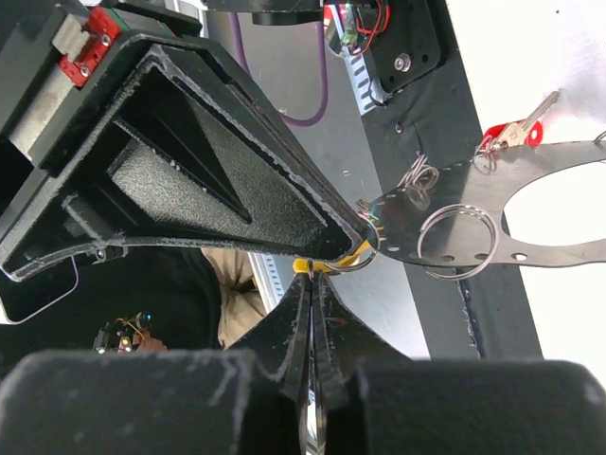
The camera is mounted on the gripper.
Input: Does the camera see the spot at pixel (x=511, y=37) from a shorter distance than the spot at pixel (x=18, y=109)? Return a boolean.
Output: False
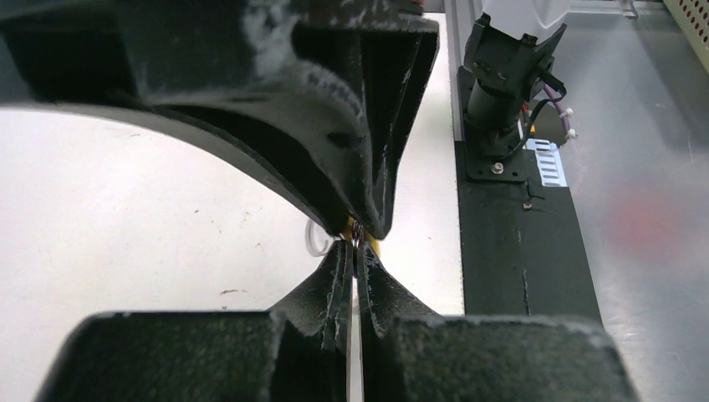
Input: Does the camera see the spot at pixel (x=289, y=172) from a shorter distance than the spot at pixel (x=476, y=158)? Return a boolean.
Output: True
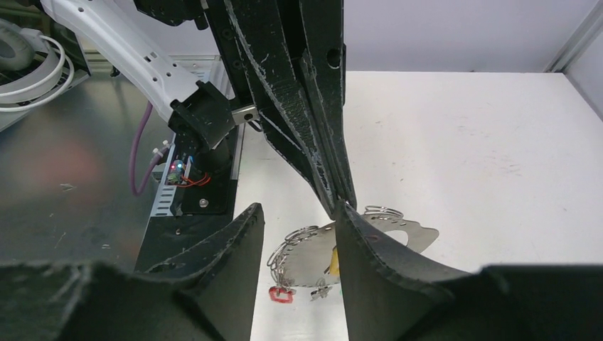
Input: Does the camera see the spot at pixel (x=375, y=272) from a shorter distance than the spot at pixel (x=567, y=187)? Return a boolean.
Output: True
